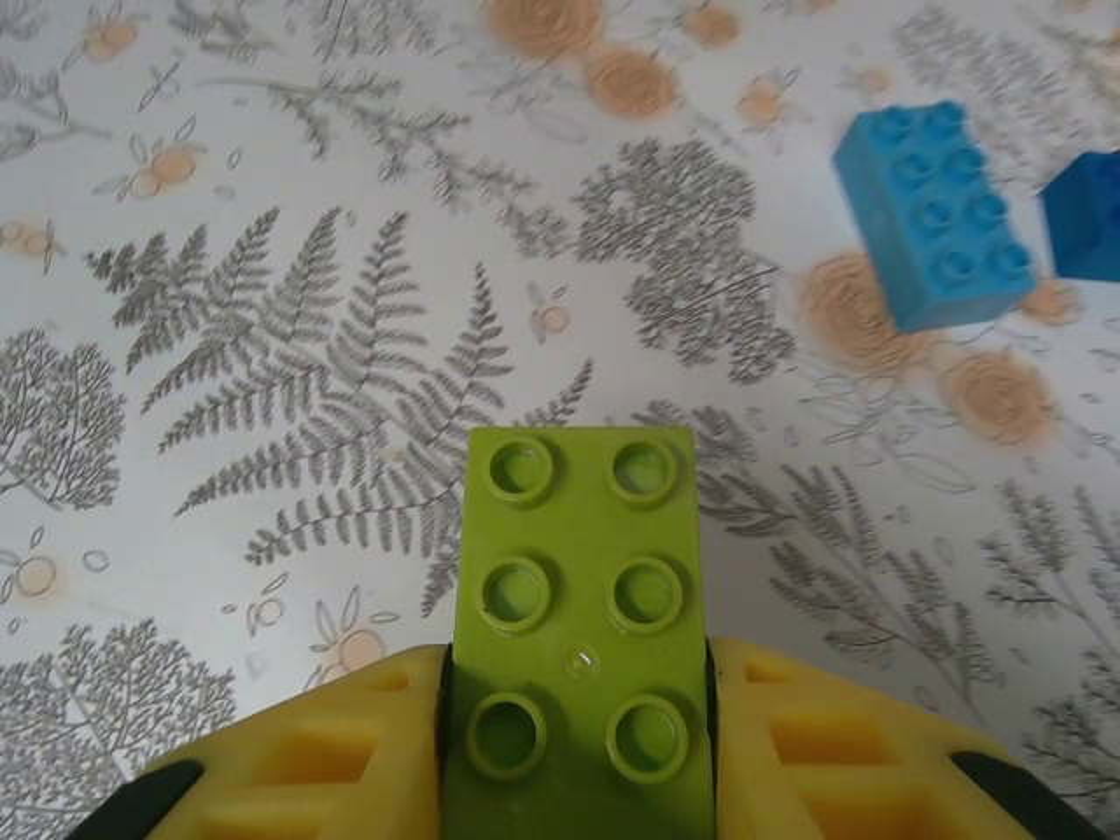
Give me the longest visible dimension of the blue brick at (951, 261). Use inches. Probably 2.6 inches.
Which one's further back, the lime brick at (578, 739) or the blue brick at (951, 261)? My answer is the blue brick.
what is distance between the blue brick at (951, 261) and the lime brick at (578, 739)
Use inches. My estimate is 6.4 inches.
